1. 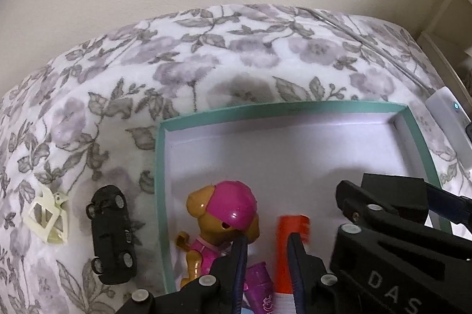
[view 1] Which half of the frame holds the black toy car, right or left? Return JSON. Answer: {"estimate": "left"}
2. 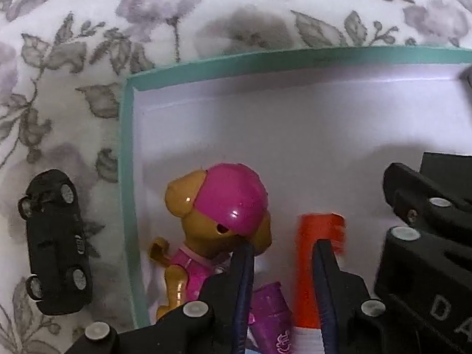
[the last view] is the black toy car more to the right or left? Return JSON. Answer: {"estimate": "left"}
